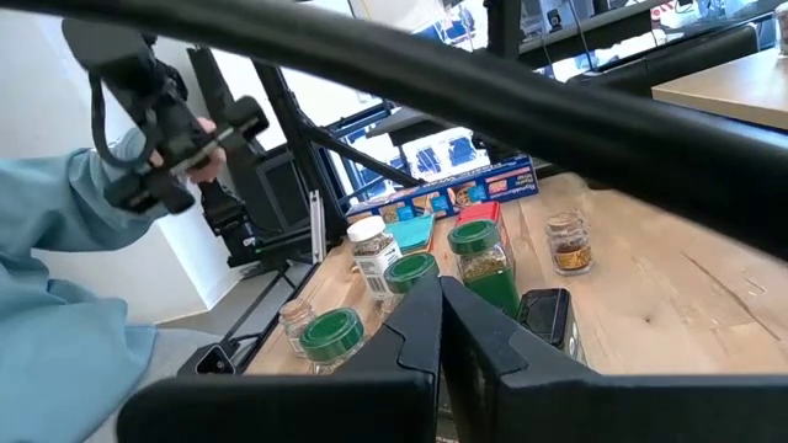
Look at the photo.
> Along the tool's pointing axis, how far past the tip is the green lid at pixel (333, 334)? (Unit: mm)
136 mm.
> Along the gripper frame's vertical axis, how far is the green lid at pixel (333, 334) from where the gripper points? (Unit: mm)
112 mm down.
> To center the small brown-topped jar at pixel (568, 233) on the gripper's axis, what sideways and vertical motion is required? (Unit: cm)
16.1 cm to the right, 9.9 cm down.
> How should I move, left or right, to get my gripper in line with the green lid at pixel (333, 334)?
Left.
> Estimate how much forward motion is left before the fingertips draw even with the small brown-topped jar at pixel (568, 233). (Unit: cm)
29.0 cm.
